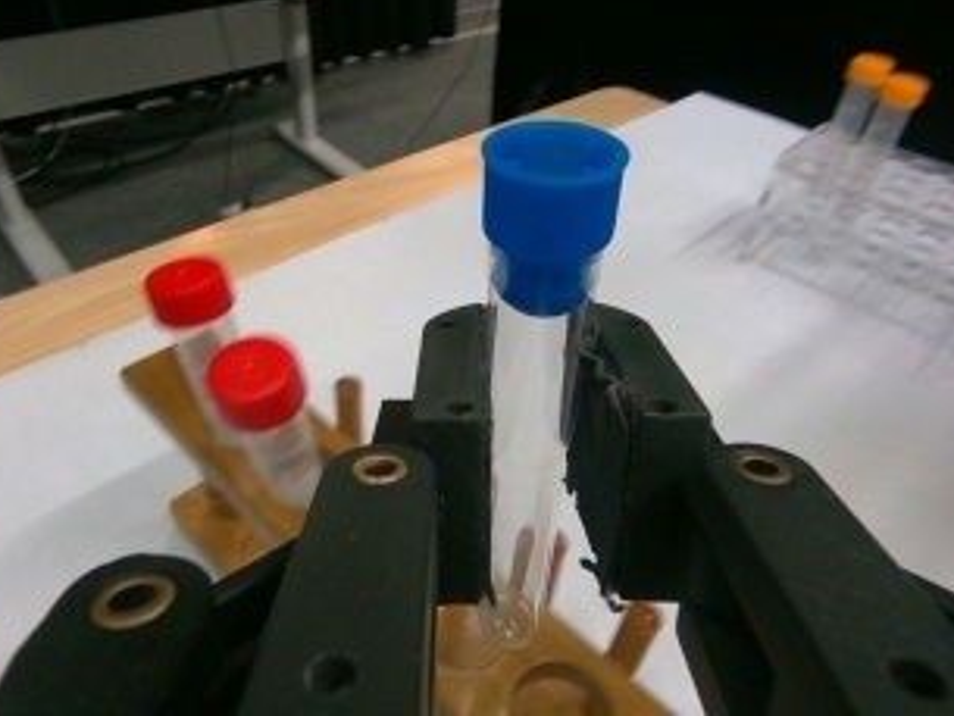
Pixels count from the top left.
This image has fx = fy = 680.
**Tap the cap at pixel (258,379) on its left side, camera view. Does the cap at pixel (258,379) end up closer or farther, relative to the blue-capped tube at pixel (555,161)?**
closer

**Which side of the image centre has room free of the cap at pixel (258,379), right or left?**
right

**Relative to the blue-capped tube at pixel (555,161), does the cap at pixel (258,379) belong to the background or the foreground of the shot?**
the background

